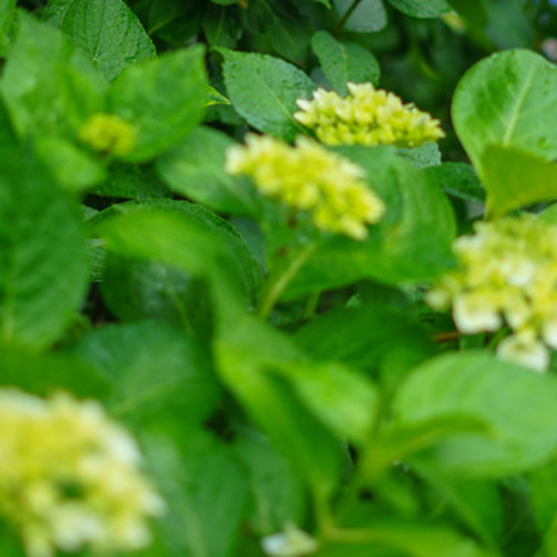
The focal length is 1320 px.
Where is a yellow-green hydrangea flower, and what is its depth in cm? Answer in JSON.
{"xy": [39, 469], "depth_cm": 65.3}
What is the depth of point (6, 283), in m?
0.758
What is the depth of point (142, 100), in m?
0.823
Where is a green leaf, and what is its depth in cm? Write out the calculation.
Position in the image: (20, 259)
Opposite edges: (12, 347), (27, 152)
Apparent size = sqrt((27 - 12)**2 + (347 - 152)**2) = 196 px
Physical size ~ 11.3 cm
Distance = focal length * physical size / apparent size = 1320 * 11.3 / 196 = 76.1 cm
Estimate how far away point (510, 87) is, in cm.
92.0
